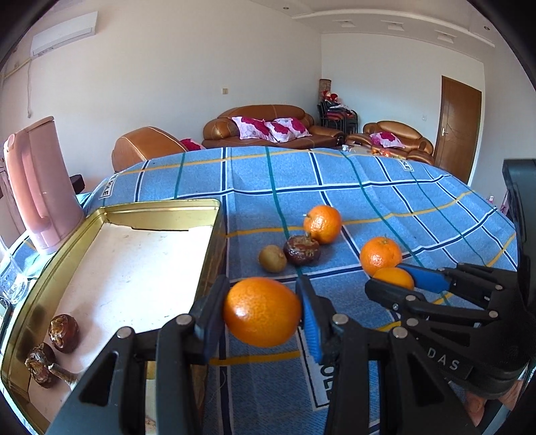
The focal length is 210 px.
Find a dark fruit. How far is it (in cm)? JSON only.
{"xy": [300, 250], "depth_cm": 20.1}
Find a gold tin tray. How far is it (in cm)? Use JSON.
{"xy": [177, 215], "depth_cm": 23.9}
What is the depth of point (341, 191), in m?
0.31
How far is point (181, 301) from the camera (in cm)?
16.8
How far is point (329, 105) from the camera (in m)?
3.23
